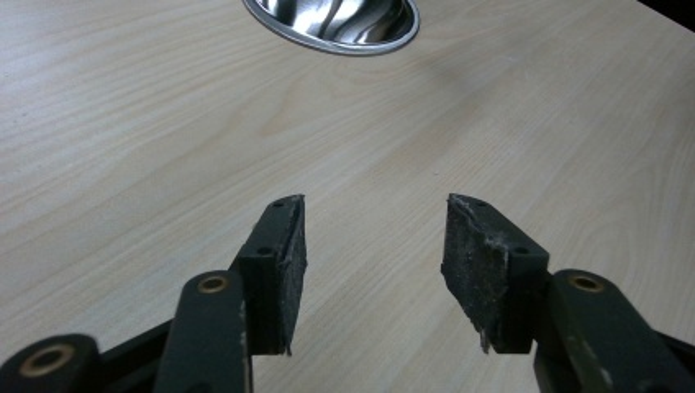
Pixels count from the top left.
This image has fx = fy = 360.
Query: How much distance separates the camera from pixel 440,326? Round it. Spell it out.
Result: sixteen centimetres
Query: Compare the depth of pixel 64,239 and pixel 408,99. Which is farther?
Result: pixel 408,99
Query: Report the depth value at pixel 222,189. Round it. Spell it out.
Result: seventeen centimetres
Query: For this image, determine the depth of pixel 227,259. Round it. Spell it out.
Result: sixteen centimetres
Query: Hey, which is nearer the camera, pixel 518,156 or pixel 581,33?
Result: pixel 518,156
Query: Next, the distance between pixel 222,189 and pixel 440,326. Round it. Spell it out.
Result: twelve centimetres
